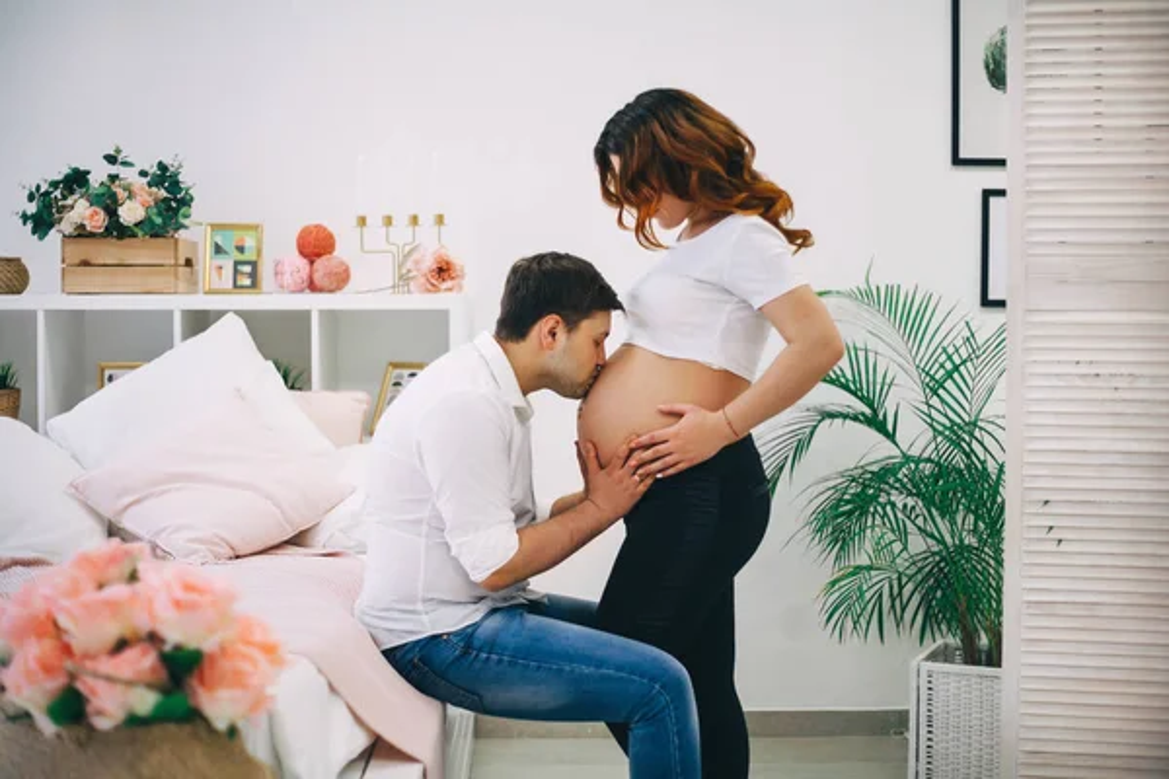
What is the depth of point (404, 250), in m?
3.084
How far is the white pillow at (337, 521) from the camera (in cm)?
255.1
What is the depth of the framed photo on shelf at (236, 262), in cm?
304.1
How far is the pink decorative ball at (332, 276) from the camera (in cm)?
296.7
